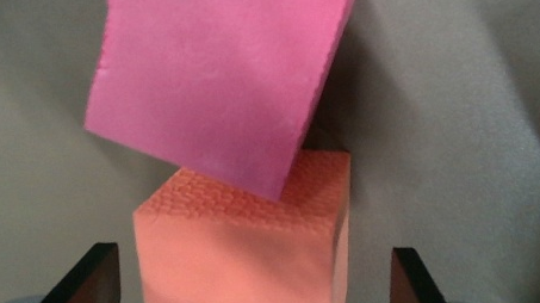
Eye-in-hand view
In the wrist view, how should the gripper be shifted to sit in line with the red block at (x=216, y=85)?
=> 0.7 cm to the left, 6.9 cm up
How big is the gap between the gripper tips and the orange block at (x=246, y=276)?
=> about 3.6 cm
